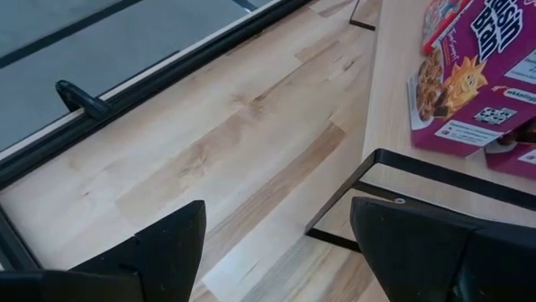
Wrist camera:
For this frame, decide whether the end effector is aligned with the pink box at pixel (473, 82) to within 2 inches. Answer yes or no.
no
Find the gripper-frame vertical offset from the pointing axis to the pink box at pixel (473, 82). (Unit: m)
It's 0.041 meters up in the gripper's frame.
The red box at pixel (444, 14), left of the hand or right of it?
Right!
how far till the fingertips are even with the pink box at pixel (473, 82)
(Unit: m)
Looks like 0.084 meters.
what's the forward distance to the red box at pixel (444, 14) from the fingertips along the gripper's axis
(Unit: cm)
19.5 centimeters forward.
